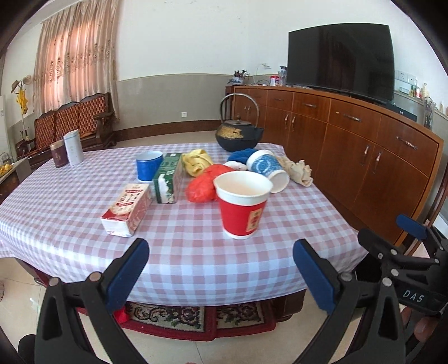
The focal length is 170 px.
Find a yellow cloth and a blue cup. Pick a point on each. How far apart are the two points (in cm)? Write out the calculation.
Yellow cloth: at (196, 161), depth: about 39.7 cm
Blue cup: at (148, 161), depth: about 36.8 cm
Gap in the image plane: about 11.0 cm
Depth gap = 39.7 - 36.8 = 2.9 cm
Total distance = sqrt(gap in the image plane^2 + depth gap^2) = sqrt(11.0^2 + 2.9^2) = 11.4 cm
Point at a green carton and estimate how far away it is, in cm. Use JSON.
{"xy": [167, 180], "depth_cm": 28.6}
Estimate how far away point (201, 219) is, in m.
0.278
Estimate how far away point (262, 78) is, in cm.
192.4
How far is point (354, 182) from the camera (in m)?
0.796
